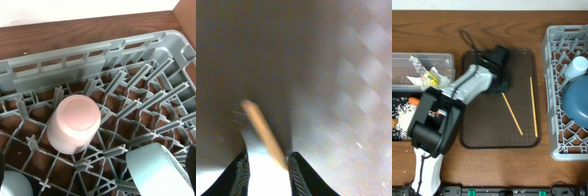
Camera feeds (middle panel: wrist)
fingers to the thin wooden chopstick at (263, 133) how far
Something like 1.5 cm.
